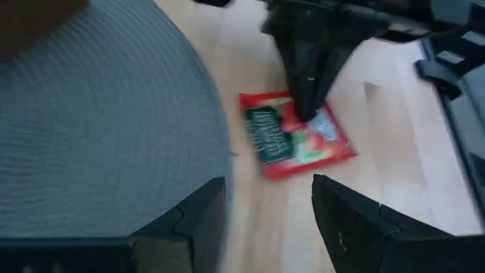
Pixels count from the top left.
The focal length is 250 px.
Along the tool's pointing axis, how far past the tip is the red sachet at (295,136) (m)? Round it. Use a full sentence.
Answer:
Along where the gripper points, the separation between its tips and the red sachet at (295,136) is 0.07 metres.
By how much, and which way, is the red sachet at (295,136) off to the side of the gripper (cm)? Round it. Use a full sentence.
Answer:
The horizontal offset in the image from the tool tip to the red sachet at (295,136) is 3 centimetres right.
